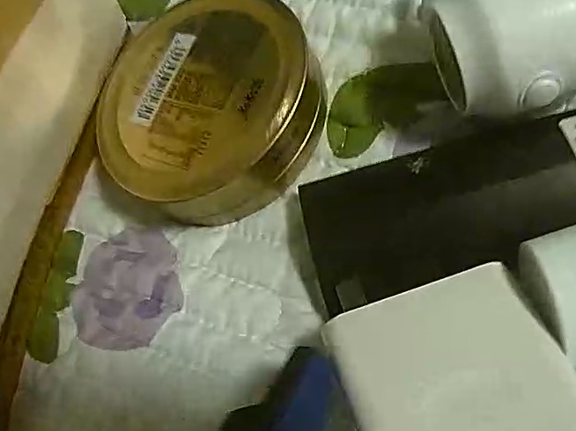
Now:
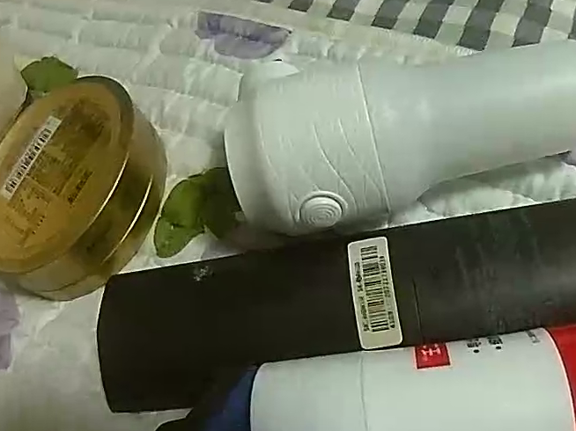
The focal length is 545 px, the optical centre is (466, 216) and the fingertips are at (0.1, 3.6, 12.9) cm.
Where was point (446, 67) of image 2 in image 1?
out of view
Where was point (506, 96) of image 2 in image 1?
out of view
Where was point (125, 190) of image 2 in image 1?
[307, 93]
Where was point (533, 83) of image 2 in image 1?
out of view
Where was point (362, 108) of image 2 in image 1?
out of view
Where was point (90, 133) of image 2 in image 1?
[244, 42]
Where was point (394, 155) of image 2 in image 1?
out of view
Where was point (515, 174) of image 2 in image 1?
out of view
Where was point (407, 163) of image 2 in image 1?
out of view
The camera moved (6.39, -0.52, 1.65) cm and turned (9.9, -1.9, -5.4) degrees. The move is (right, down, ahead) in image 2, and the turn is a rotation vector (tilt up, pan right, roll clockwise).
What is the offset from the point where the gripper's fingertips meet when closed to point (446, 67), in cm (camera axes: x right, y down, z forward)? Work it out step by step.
In image 1: out of view, so can't triangulate
Depth by eye ≈ 14.6 cm
Right of the camera = (x − centre x) × depth / focal length = (446 − 466) × 14.6 / 545 = -0.5 cm
Down from the camera = (y − centre y) × depth / focal length = (67 − 216) × 14.6 / 545 = -4.0 cm
From the fingertips = (right, down, depth) − fingertips = (-0.5, -4.0, 14.6) − (0.1, 3.6, 12.9) = (-0.6, -7.6, 1.7) cm
Is that point where the fingertips would close? no
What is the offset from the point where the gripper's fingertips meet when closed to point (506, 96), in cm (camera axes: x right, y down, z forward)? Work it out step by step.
In image 1: out of view, so can't triangulate
Depth by eye ≈ 14.3 cm
Right of the camera = (x − centre x) × depth / focal length = (506 − 466) × 14.3 / 545 = 1.0 cm
Down from the camera = (y − centre y) × depth / focal length = (96 − 216) × 14.3 / 545 = -3.1 cm
From the fingertips = (right, down, depth) − fingertips = (1.0, -3.1, 14.3) − (0.1, 3.6, 12.9) = (0.9, -6.7, 1.4) cm
Is that point where the fingertips would close? no
